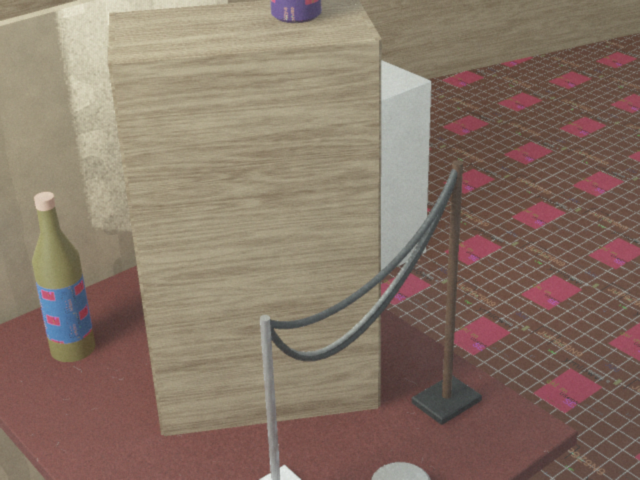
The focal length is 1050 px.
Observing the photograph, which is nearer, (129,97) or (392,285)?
(129,97)

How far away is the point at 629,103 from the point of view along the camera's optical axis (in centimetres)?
408.9

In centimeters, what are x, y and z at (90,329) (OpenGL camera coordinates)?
(-38.9, -15.2, -178.5)

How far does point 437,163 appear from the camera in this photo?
12.189ft

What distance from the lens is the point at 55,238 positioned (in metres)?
1.678

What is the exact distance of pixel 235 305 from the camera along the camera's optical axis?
4.969 feet

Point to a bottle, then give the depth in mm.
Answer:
(61, 287), 1703 mm

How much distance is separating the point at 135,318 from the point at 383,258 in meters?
1.326

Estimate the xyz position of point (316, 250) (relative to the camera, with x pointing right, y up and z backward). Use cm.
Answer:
(-0.5, -1.5, -148.7)

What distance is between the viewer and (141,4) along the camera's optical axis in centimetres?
182.9

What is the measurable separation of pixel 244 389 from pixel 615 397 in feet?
4.458

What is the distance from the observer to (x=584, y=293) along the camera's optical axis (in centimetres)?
302.3

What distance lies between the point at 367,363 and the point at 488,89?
9.215ft

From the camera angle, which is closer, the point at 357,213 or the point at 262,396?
the point at 357,213

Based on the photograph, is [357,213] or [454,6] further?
[454,6]

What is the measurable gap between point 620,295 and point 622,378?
14.78 inches

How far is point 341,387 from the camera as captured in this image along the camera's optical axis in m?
1.627

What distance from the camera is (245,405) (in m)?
1.615
